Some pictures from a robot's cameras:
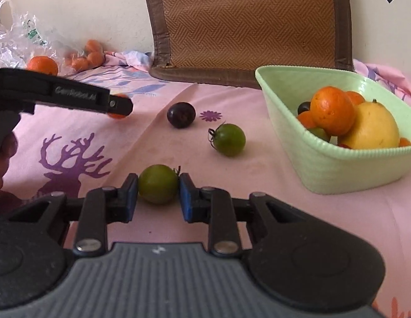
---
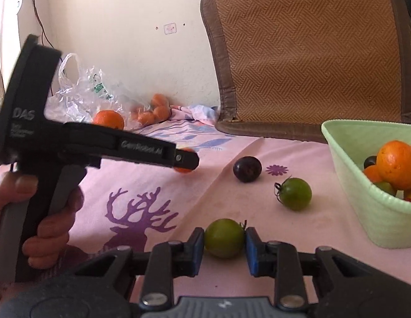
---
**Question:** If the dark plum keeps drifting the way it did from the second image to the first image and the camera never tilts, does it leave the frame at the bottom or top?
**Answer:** Top.

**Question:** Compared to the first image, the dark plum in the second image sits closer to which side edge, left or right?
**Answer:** Right.

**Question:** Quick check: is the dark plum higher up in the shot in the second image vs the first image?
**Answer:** No.

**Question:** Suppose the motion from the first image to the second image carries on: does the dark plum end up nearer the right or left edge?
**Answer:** Right.

